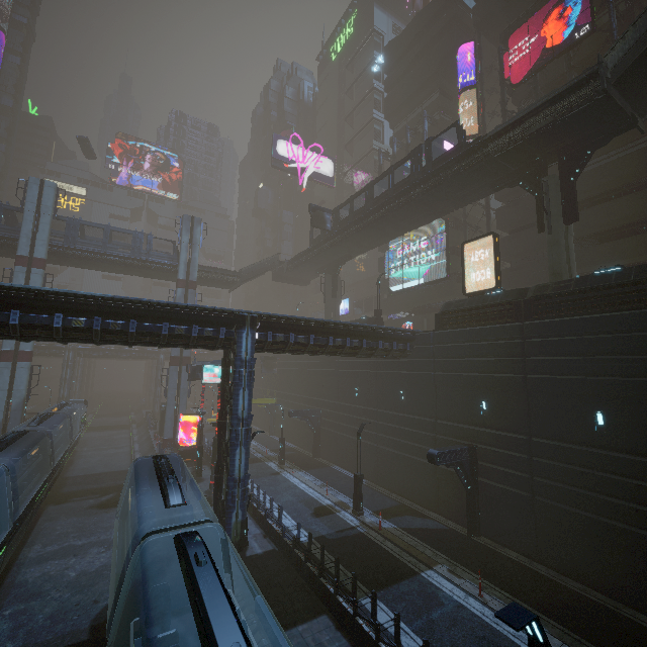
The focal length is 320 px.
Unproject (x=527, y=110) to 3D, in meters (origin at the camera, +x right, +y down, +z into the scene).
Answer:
(11.96, -12.50, 19.00)

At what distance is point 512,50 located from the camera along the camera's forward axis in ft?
95.6

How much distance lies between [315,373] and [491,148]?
83.6 ft

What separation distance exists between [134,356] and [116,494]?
123ft

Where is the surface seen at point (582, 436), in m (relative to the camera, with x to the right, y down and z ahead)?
(11.95, 5.20, 14.91)

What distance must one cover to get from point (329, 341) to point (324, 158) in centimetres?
5728

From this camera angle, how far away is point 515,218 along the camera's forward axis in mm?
29203

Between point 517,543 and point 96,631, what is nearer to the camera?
point 96,631

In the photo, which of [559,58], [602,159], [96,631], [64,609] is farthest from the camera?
[559,58]

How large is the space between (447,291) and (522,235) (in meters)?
8.71

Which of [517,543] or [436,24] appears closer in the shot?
[517,543]

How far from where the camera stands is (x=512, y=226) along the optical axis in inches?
1187

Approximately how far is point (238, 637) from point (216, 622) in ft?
1.65

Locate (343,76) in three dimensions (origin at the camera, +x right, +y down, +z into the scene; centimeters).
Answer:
(412, -5172, 6769)

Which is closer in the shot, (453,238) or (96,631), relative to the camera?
(96,631)

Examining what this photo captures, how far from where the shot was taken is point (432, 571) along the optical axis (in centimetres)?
1505

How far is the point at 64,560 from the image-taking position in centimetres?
1698

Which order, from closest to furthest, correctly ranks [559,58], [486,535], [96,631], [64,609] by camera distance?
[96,631] → [64,609] → [486,535] → [559,58]

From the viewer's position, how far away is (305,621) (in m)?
11.9

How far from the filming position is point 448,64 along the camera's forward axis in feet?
129

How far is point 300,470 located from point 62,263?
3455cm

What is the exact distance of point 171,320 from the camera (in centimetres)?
1570

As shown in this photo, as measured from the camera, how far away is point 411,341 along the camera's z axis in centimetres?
2386
